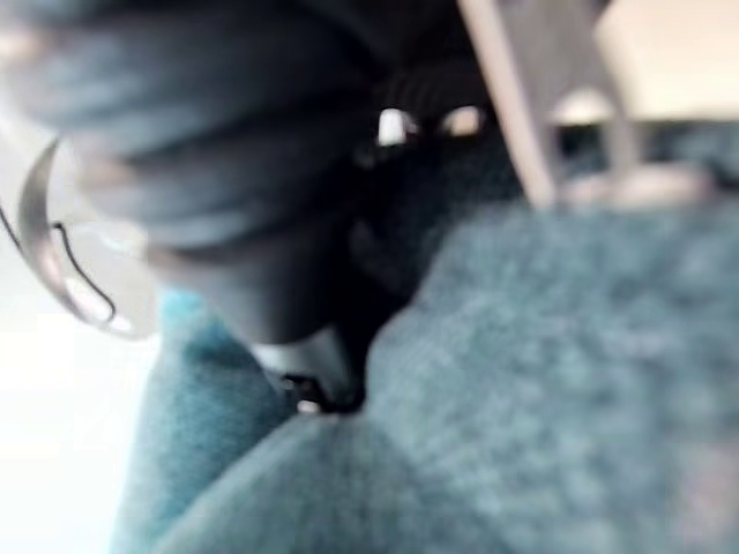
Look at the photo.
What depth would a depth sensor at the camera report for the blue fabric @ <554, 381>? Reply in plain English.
The blue fabric @ <554, 381> is at a depth of 4.8 cm.
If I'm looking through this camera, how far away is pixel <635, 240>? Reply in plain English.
Pixel <635, 240> has a depth from the camera of 4.6 cm.
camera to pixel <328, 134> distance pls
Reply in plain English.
Seen from the camera, pixel <328, 134> lies at a depth of 5.5 cm.
